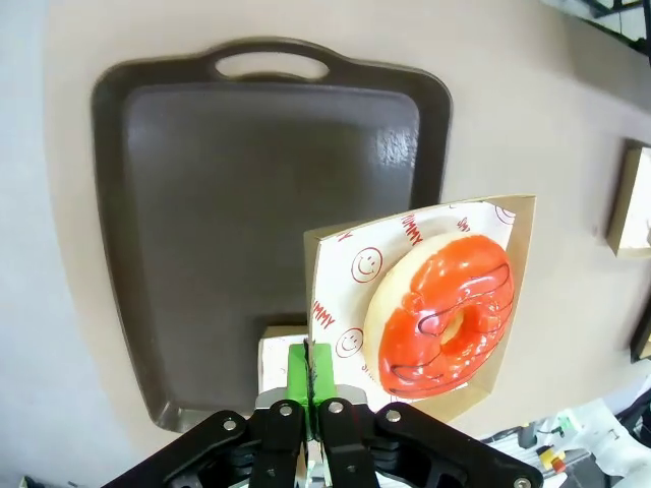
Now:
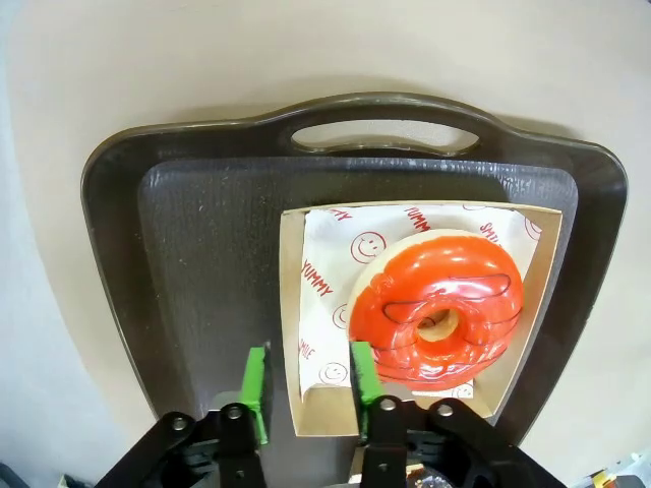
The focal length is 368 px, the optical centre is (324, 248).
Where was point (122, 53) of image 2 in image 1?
[122, 22]
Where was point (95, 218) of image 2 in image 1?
[92, 116]
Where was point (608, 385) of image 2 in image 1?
hidden
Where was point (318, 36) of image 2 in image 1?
[236, 14]
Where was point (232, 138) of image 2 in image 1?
[182, 68]
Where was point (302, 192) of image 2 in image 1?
[222, 106]
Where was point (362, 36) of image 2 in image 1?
[262, 14]
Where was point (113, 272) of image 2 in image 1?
[97, 156]
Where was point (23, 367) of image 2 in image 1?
[4, 269]
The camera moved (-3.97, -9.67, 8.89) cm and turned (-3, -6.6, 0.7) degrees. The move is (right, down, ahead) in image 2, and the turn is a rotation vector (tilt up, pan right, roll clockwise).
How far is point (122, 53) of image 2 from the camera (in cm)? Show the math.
Match in image 1: (122, 22)
Lens distortion: too large to triangulate
Depth ≈ 14.1 cm
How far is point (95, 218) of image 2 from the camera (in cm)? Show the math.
Match in image 1: (92, 116)
Lens distortion: too large to triangulate
Depth ≈ 15.5 cm
